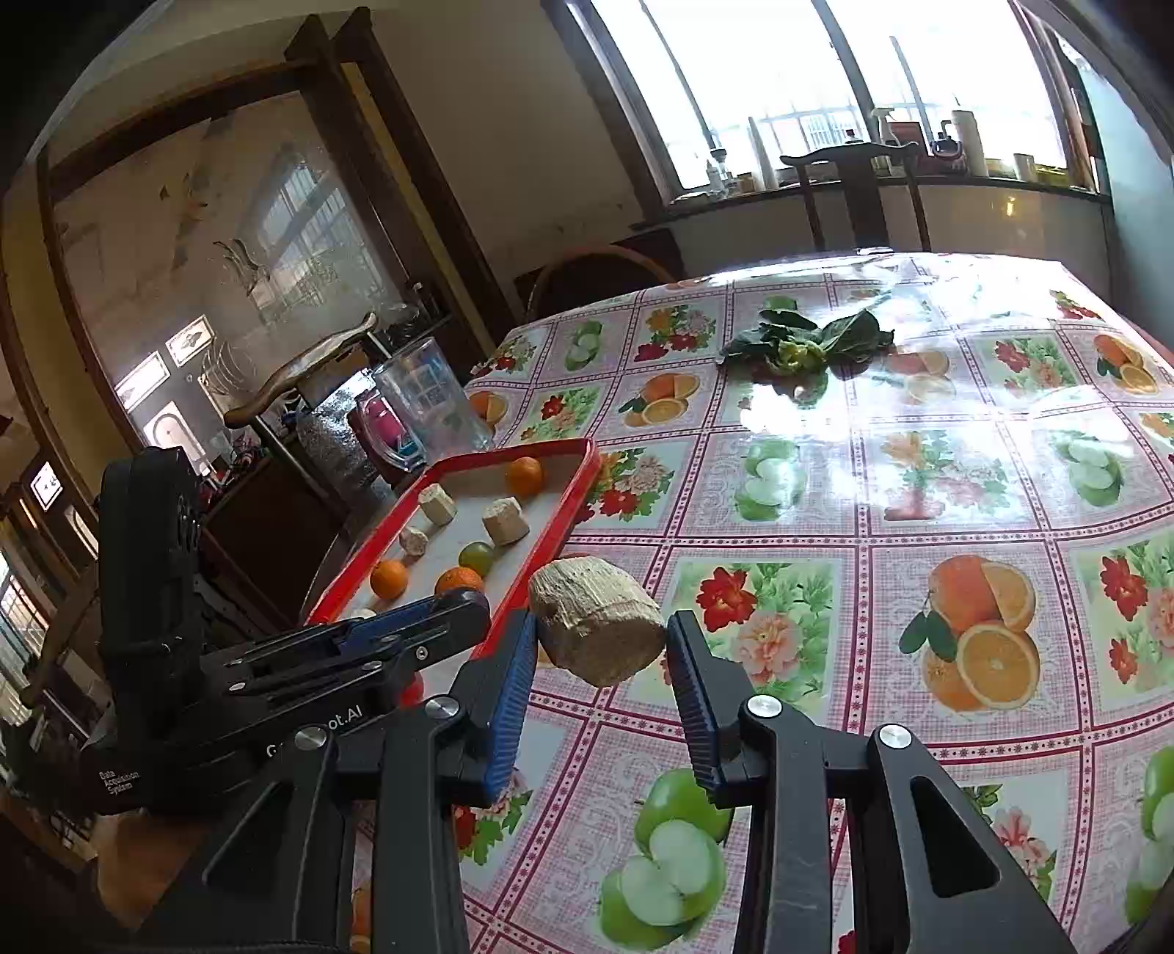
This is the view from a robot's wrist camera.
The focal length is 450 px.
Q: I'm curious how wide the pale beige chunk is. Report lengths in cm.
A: 3.1 centimetres.
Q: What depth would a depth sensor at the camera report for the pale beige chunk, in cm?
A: 11.1 centimetres.
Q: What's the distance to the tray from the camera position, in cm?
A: 33.5 centimetres.
